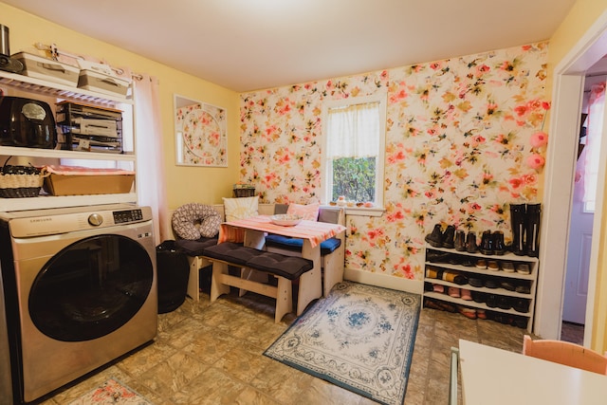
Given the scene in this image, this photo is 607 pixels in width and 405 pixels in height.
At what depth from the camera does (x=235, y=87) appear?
360 centimetres

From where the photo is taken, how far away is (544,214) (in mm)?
2111

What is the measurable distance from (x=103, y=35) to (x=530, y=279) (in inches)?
157

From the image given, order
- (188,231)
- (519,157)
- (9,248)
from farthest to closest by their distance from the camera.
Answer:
(188,231)
(519,157)
(9,248)

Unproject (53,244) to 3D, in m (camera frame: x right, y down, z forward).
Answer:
(-1.31, 0.22, 1.41)

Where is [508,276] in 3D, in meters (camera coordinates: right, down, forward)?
(1.68, 0.60, 2.21)

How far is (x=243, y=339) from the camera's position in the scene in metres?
2.04

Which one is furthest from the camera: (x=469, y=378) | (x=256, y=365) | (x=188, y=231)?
(x=188, y=231)

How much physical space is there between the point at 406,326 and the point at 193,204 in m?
2.48

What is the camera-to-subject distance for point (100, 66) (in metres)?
1.93

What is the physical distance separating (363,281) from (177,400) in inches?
85.2

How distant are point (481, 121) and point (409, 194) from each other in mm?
928

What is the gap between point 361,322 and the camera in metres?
2.31

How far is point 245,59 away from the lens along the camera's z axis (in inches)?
106

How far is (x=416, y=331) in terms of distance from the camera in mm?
2180

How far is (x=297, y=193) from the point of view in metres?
3.51

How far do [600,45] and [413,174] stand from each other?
1.53m

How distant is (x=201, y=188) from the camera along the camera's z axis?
11.1 feet

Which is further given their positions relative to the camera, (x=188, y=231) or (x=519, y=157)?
(x=188, y=231)

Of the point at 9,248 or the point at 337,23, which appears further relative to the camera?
the point at 337,23

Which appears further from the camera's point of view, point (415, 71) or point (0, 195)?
point (415, 71)

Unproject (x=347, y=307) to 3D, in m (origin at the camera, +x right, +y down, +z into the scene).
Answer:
(0.42, 0.99, 2.54)

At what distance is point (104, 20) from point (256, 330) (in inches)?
103
